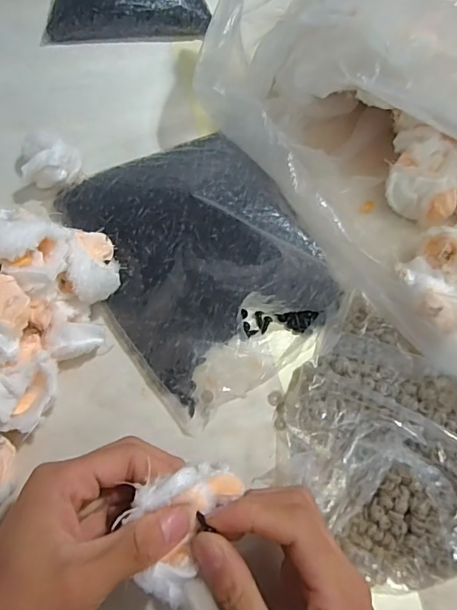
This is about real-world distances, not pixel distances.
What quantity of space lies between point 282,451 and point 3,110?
43.3cm

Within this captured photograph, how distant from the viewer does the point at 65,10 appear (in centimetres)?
47.9

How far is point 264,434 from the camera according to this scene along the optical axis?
34.3 cm

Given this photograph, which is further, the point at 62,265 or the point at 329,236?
the point at 329,236

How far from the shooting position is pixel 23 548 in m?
0.223

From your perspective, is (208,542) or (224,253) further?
(224,253)

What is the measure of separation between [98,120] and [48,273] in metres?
0.254

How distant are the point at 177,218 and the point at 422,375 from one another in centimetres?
21.8

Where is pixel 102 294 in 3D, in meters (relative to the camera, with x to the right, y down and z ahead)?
(-0.095, -0.009, 0.337)

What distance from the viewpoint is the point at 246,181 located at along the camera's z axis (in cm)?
39.3

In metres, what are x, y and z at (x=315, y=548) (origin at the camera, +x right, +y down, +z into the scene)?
(0.040, 0.112, 0.231)

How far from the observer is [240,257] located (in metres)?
0.382

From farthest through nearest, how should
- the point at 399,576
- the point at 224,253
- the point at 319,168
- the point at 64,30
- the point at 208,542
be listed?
the point at 64,30, the point at 319,168, the point at 224,253, the point at 399,576, the point at 208,542

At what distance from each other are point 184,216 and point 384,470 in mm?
233

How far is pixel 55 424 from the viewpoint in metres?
0.329

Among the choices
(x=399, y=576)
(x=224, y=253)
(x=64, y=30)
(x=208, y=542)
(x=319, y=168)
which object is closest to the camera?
(x=208, y=542)

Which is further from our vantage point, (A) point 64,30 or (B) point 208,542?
(A) point 64,30

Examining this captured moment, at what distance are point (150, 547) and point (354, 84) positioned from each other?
321 millimetres

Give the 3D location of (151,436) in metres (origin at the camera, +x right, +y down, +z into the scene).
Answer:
(-0.055, 0.092, 0.332)

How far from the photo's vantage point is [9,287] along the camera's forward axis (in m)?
0.289

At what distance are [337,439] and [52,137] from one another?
13.78 inches

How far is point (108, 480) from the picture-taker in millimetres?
254

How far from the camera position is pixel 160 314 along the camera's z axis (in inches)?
13.88
